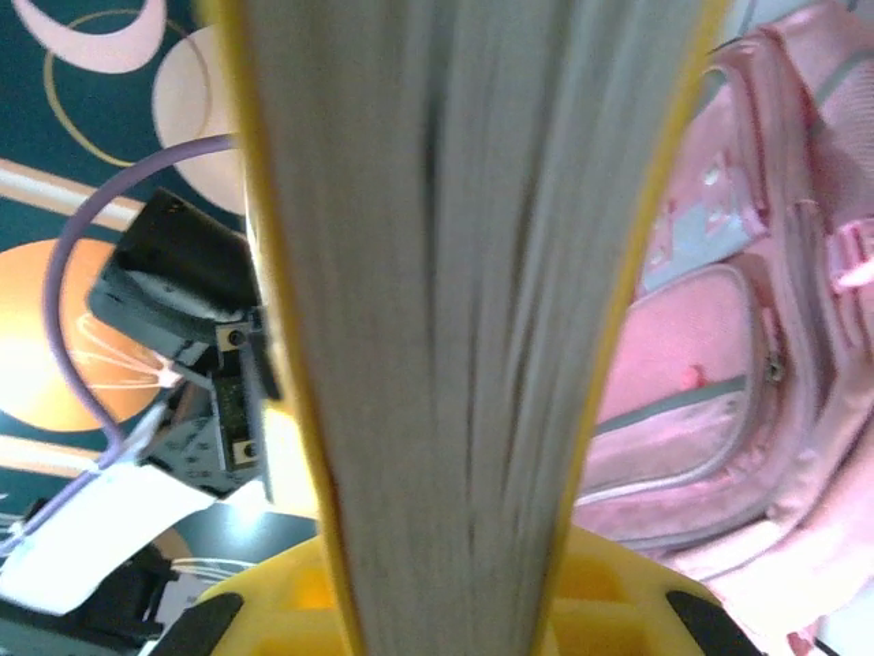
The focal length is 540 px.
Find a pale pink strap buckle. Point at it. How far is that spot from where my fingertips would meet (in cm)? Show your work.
Where the fingertips would meet: pixel (448, 533), depth ≈ 9.3 cm
Pale pink strap buckle: pixel (851, 245), depth ≈ 27.3 cm
Ahead = object depth - fingertip depth = 27.3 - 9.3 = 18.0 cm
Right of the fingertips ≈ 21.0 cm
Down from the fingertips ≈ -8.0 cm
Total distance = sqrt(ahead^2 + right^2 + down^2) = sqrt(18.0^2 + 21.0^2 + (-8.0)^2) = 28.8 cm
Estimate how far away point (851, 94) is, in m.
0.297
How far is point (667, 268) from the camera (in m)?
0.393
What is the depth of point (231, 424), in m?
0.200
